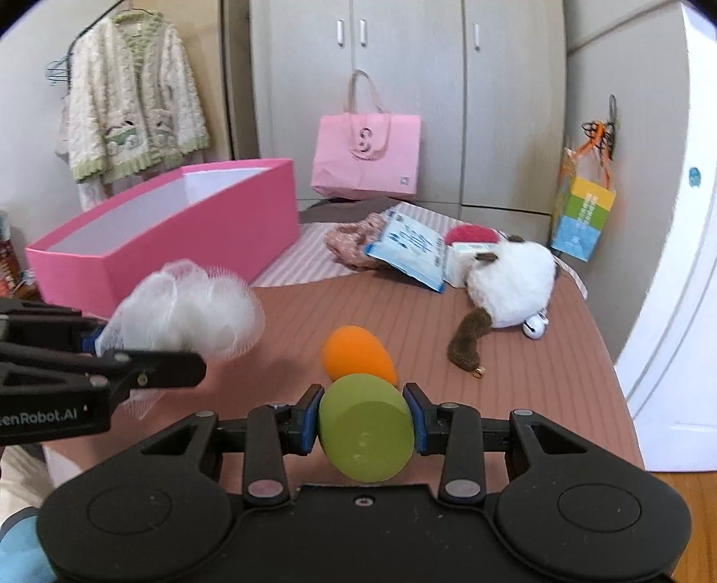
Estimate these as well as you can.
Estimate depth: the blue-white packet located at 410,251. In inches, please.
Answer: Roughly 13.2 inches
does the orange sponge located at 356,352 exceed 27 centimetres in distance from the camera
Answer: No
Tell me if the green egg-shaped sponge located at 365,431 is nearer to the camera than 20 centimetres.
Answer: Yes
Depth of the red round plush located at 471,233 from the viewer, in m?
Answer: Roughly 0.364 metres
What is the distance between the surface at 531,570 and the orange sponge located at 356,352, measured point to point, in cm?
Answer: Roughly 17.1 centimetres
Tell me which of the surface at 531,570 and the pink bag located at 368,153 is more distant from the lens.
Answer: The pink bag located at 368,153
